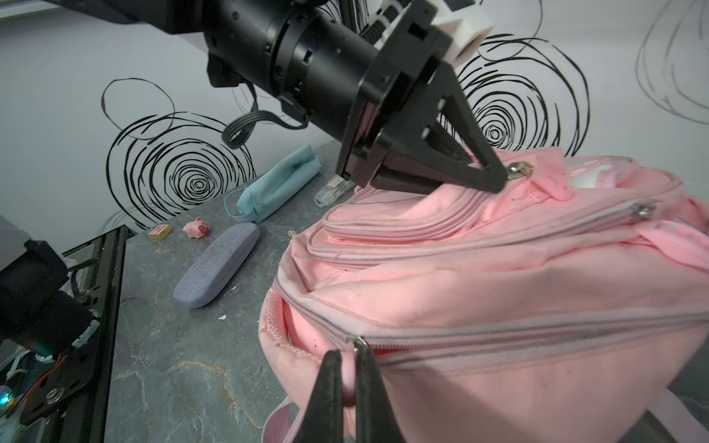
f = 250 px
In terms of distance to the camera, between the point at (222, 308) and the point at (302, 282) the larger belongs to the point at (222, 308).
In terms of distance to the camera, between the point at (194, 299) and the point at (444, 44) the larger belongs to the point at (194, 299).
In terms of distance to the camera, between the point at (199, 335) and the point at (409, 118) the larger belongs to the point at (199, 335).
